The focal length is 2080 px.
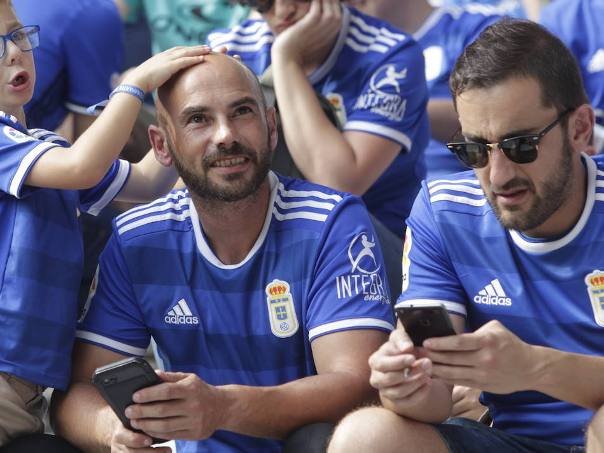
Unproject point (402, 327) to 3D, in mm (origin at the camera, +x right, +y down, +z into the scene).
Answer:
(214, 215, 4437)

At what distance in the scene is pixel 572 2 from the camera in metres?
8.21

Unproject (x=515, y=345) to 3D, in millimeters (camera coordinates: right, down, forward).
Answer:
(438, 243, 4267)

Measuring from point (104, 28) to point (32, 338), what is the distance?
103 inches

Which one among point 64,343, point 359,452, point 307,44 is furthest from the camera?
point 307,44

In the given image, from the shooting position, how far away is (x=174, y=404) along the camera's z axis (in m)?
4.58

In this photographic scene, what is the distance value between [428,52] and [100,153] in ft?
12.9

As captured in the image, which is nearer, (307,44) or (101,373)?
(101,373)

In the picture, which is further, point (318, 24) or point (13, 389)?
point (318, 24)

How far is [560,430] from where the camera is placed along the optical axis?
4.89 meters

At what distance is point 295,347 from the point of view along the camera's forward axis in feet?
17.2

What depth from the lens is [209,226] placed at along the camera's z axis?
213 inches

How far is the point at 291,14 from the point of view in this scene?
6.90 m

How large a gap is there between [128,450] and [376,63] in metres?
2.55

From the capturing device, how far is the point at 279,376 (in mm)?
5283

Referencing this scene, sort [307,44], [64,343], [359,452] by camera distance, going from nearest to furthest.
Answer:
[359,452] → [64,343] → [307,44]

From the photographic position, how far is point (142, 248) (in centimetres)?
542

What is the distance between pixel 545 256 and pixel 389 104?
1.94 metres

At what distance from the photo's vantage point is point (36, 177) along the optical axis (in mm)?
5008

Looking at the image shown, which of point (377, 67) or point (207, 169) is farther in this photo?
point (377, 67)

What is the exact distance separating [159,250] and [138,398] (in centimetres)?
92

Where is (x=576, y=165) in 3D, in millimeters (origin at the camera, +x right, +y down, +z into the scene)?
(658, -147, 4987)

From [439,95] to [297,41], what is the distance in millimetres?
2021
